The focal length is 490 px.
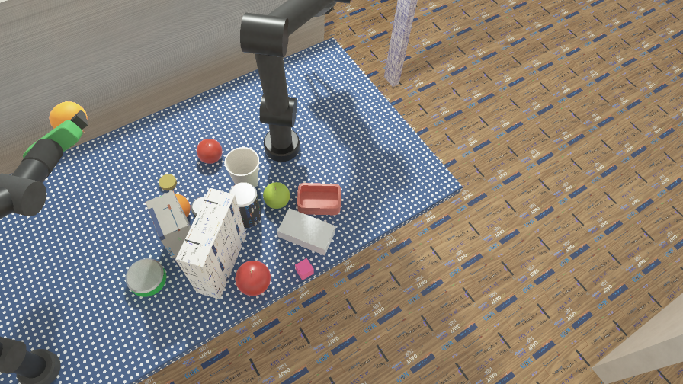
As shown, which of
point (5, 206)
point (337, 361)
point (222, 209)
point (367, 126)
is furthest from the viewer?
point (337, 361)

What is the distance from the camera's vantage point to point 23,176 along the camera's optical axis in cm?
79.4

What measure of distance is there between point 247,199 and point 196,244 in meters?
0.193

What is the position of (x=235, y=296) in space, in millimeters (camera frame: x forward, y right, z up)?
(1156, -249, -246)

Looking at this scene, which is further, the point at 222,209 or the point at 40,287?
the point at 40,287

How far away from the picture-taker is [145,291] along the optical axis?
1118mm

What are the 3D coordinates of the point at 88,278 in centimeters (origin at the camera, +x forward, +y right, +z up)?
(116.0, -59.6, -20.4)

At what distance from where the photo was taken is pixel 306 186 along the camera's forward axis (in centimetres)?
127.7

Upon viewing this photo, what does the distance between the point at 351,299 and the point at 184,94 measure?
3.454ft

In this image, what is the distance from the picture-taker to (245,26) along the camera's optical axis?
92.0cm

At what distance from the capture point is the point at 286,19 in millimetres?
934

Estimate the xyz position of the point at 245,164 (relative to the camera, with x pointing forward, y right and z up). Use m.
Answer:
(1.295, -0.253, 0.071)

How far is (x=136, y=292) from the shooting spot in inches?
44.13

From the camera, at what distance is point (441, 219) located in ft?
7.380

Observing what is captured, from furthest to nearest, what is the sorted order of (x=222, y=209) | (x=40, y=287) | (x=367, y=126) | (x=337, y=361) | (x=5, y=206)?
1. (x=337, y=361)
2. (x=367, y=126)
3. (x=40, y=287)
4. (x=222, y=209)
5. (x=5, y=206)

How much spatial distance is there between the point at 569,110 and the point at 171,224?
2.273 m

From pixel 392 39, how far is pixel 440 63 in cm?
44.0

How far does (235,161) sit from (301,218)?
9.04 inches

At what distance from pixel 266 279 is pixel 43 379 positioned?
49.3 cm

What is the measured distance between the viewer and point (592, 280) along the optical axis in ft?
7.020

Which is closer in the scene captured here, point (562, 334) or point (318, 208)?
point (318, 208)

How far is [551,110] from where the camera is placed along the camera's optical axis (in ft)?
8.534

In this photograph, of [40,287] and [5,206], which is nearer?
[5,206]
